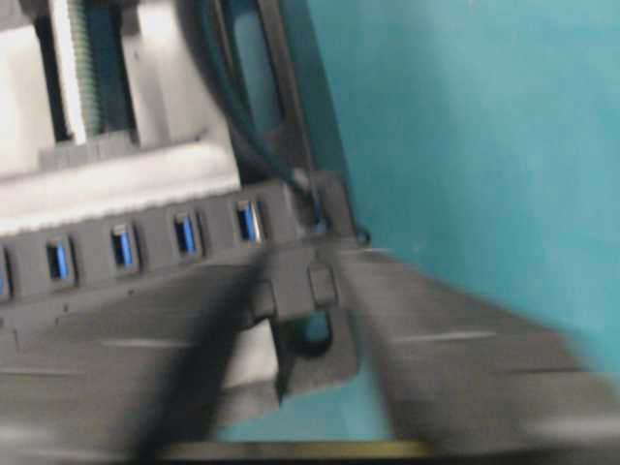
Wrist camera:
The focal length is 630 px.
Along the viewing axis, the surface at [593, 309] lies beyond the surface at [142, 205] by 2.2 in.
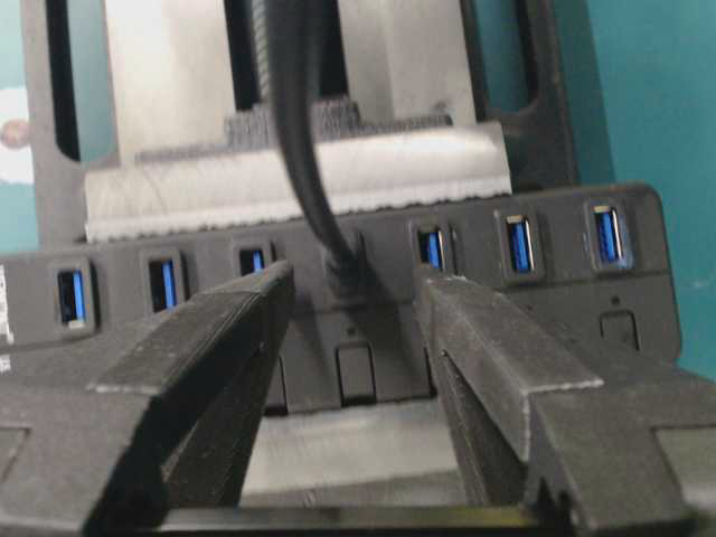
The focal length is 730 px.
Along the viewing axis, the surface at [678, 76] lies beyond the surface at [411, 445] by 2.5 in.
